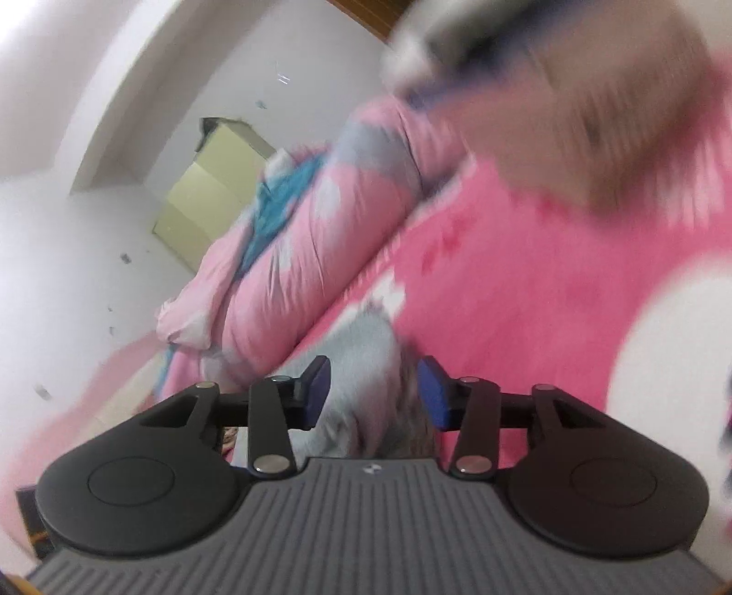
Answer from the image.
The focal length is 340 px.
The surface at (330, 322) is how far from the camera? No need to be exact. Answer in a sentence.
The distance between the lens and the surface at (330, 322) is 69 cm.
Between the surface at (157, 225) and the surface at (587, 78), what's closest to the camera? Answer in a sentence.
Of the surface at (157, 225) and the surface at (587, 78), the shallower in depth is the surface at (587, 78).
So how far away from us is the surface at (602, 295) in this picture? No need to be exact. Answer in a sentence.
The distance between the lens and the surface at (602, 295) is 17 cm.
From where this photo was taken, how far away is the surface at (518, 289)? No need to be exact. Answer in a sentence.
Seen from the camera, the surface at (518, 289) lies at a depth of 26 cm.
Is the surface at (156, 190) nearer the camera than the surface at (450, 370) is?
nope
